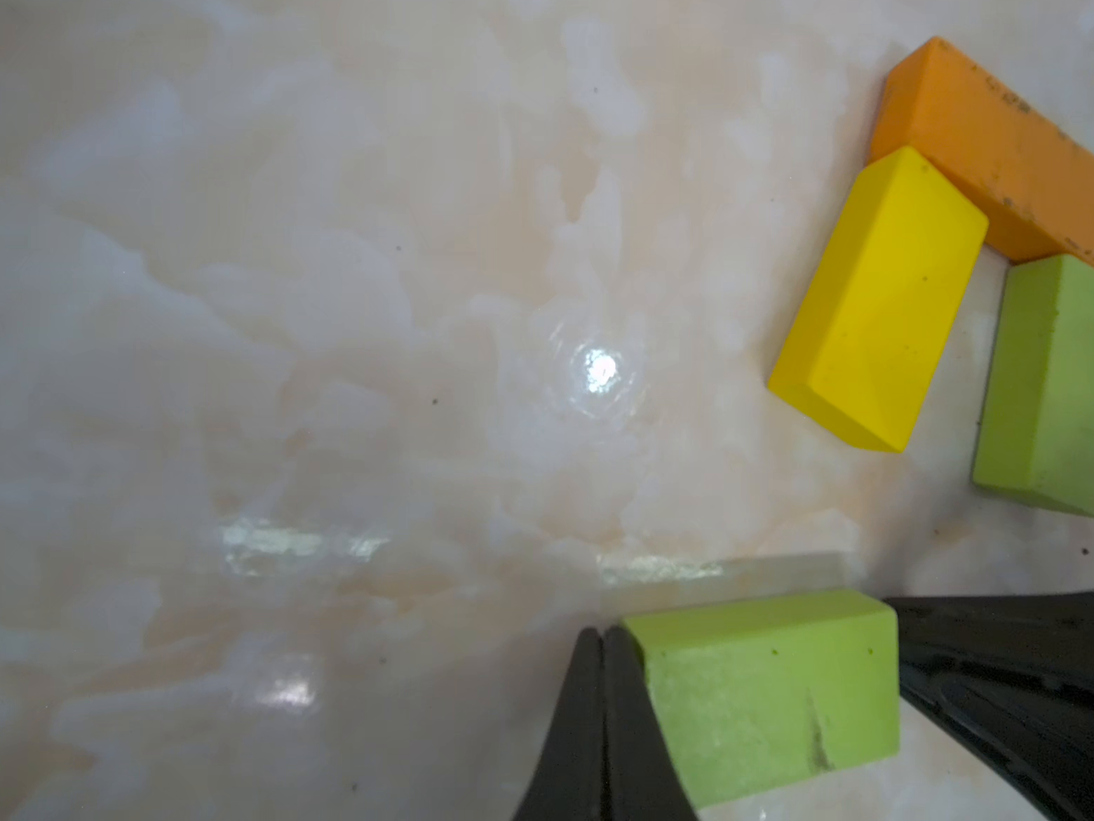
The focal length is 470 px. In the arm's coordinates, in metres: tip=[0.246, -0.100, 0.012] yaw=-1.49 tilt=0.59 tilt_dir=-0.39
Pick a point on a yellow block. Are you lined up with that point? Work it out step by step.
Yellow block: at (871, 328)
Going straight down, the gripper lands at: (600, 647)
Error right in the image ≈ 0.057 m
Error up in the image ≈ 0.064 m
Image right, in the arm's axes = (cos(yaw), sin(yaw)) = (cos(-1.49), sin(-1.49)) = (0.081, -0.997)
Image up, in the arm's axes = (-sin(yaw), cos(yaw)) = (0.997, 0.081)
Move = error right × image right + error up × image up = 0.057 × (0.081, -0.997) + 0.064 × (0.997, 0.081) = (0.068, -0.052) m
Goal = tip + move = (0.246, -0.100) + (0.068, -0.052) = (0.314, -0.152) m
Distance to move = √(0.068² + (-0.052)²) = 0.086 m
Lined up (within 0.02 m)? 0.086 ≥ 0.02, so no
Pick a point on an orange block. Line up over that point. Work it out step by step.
Orange block: at (1053, 196)
Going straight down, the gripper lands at: (600, 647)
Error right in the image ≈ 0.118 m
Error up in the image ≈ 0.099 m
Image right, in the arm's axes = (cos(yaw), sin(yaw)) = (cos(-1.49), sin(-1.49)) = (0.081, -0.997)
Image up, in the arm's axes = (-sin(yaw), cos(yaw)) = (0.997, 0.081)
Move = error right × image right + error up × image up = 0.118 × (0.081, -0.997) + 0.099 × (0.997, 0.081) = (0.108, -0.110) m
Goal = tip + move = (0.246, -0.100) + (0.108, -0.110) = (0.354, -0.210) m
Distance to move = √(0.108² + (-0.110)²) = 0.154 m
Lined up to begin with (within 0.02 m)? 0.154 ≥ 0.02, so no
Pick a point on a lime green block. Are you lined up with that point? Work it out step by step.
Lime green block: at (1067, 314)
Going straight down, the gripper lands at: (600, 647)
Error right in the image ≈ 0.121 m
Error up in the image ≈ 0.069 m
Image right, in the arm's axes = (cos(yaw), sin(yaw)) = (cos(-1.49), sin(-1.49)) = (0.081, -0.997)
Image up, in the arm's axes = (-sin(yaw), cos(yaw)) = (0.997, 0.081)
Move = error right × image right + error up × image up = 0.121 × (0.081, -0.997) + 0.069 × (0.997, 0.081) = (0.079, -0.115) m
Goal = tip + move = (0.246, -0.100) + (0.079, -0.115) = (0.325, -0.215) m
Distance to move = √(0.079² + (-0.115)²) = 0.140 m
Lined up (within 0.02 m)? 0.140 ≥ 0.02, so no
